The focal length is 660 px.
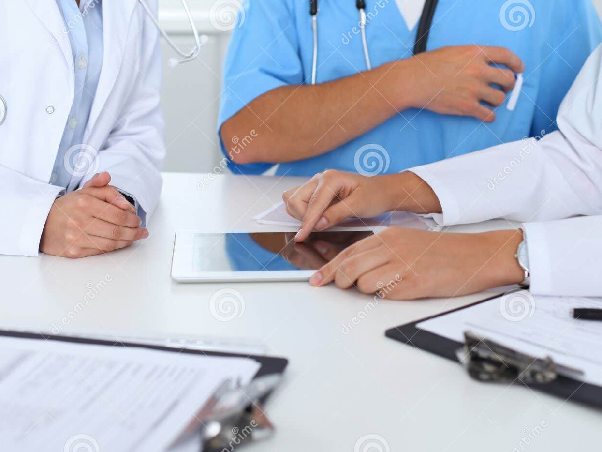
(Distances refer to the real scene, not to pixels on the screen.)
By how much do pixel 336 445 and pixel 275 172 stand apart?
3.94 ft

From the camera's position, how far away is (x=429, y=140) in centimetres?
156

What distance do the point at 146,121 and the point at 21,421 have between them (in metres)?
0.97

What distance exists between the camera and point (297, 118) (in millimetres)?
1494

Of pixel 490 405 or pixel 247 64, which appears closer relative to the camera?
pixel 490 405

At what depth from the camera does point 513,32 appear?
153 centimetres

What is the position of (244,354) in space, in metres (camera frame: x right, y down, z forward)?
(-0.05, 0.12, 0.62)

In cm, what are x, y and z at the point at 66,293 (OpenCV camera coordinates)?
(-29, 8, 81)

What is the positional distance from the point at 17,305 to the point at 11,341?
147mm

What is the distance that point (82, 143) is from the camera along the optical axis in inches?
48.8

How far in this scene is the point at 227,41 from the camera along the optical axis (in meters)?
2.95

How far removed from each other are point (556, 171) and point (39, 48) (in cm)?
89

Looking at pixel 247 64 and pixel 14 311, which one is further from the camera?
pixel 247 64

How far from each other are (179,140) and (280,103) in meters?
1.65

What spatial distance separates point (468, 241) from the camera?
33.8 inches

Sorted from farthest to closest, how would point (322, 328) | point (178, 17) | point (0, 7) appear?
1. point (178, 17)
2. point (0, 7)
3. point (322, 328)

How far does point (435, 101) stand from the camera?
4.69 feet

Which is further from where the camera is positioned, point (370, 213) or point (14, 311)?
point (370, 213)

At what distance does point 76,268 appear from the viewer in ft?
3.01

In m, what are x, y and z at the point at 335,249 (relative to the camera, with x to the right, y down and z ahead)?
(0.05, 0.04, 0.97)

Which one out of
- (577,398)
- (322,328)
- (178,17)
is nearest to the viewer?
(577,398)

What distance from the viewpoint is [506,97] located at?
1511 mm

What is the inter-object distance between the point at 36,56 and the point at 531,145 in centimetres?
86
